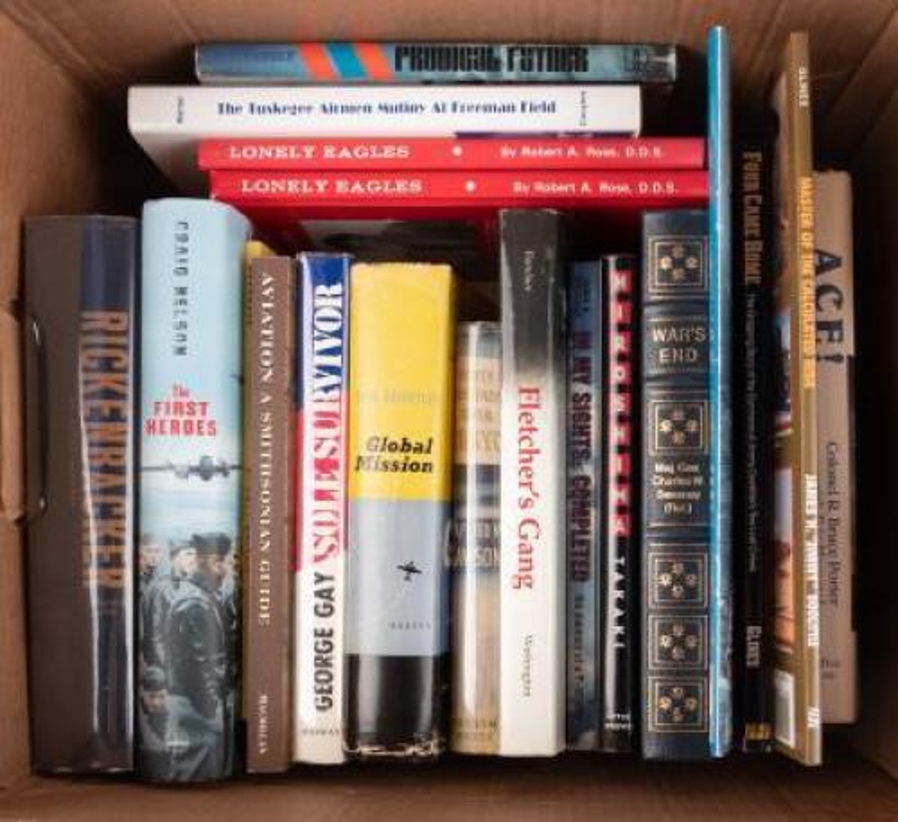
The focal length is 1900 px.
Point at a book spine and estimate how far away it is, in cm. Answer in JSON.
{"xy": [796, 426], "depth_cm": 77.7}
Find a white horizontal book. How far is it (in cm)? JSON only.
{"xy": [365, 113], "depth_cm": 84.2}
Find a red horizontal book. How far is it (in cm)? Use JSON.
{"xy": [448, 155], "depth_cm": 84.2}
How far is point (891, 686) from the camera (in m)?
0.838
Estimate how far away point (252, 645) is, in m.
0.808
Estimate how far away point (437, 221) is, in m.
0.876
